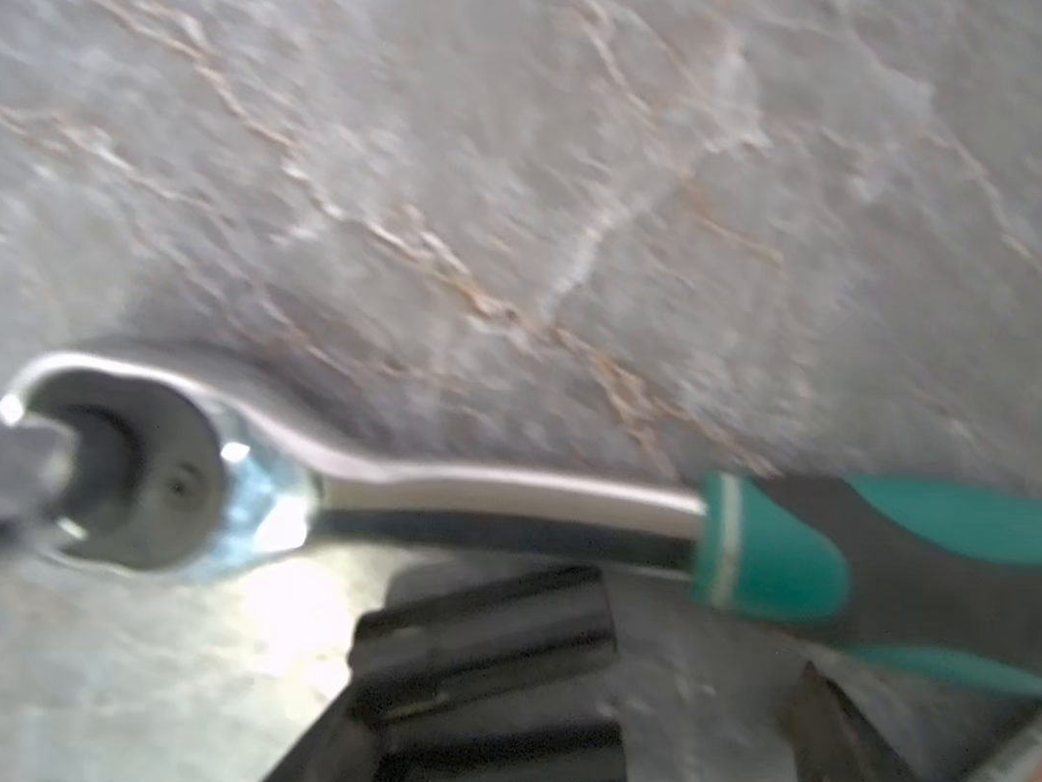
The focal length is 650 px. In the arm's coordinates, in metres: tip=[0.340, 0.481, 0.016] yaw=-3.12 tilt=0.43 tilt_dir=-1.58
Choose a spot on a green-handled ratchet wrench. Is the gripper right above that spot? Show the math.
Green-handled ratchet wrench: pixel (149, 460)
Where the gripper would land: (583, 707)
Error right in the picture ≈ -0.052 m
Error up in the picture ≈ 0.038 m
Picture right, in the arm's axes = (cos(yaw), sin(yaw)) = (cos(-3.12), sin(-3.12)) = (-1.000, -0.022)
Picture up, in the arm's axes = (-sin(yaw), cos(yaw)) = (0.022, -1.000)
Move = error right × picture right + error up × picture up = -0.052 × (-1.000, -0.022) + 0.038 × (0.022, -1.000) = (0.053, -0.037) m
Goal = tip + move = (0.340, 0.481) + (0.053, -0.037) = (0.393, 0.444) m
Distance to move = √(0.053² + (-0.037)²) = 0.065 m
Lined up (within 0.02 m)? 0.065 ≥ 0.02, so no
